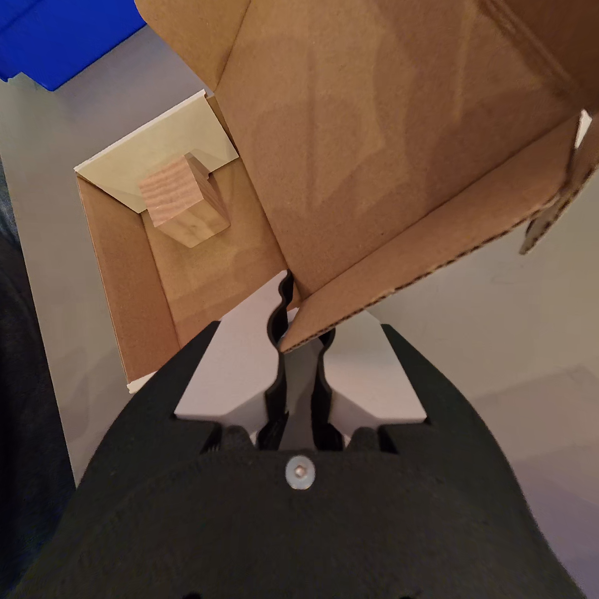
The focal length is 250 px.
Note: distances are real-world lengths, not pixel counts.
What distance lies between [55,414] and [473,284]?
0.34 m

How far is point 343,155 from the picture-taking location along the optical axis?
3.96 inches

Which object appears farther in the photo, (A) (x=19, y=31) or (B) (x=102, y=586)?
(A) (x=19, y=31)

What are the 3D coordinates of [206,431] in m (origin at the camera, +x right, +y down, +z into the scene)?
(-0.022, 0.032, 0.060)

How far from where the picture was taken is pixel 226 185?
20.4 centimetres

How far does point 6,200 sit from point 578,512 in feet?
1.76

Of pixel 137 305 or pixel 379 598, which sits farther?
pixel 137 305

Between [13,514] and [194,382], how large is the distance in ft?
0.93

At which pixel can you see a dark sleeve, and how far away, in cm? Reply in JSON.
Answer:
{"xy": [22, 356], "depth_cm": 22.3}

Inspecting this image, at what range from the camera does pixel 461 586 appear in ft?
0.12

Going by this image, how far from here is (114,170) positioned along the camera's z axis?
0.17m

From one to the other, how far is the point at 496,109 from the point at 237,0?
13.8cm

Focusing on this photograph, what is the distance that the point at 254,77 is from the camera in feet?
0.42

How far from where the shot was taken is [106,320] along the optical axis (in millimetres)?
212

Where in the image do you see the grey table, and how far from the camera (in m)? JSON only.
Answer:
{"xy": [486, 324], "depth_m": 0.152}

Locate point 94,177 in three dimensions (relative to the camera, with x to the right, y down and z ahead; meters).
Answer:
(-0.142, -0.085, 0.174)

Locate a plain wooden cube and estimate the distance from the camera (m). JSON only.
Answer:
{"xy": [184, 204], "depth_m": 0.164}

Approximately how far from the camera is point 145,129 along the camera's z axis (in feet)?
0.53

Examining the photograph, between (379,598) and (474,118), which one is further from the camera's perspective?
(474,118)

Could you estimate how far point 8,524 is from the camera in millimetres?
202
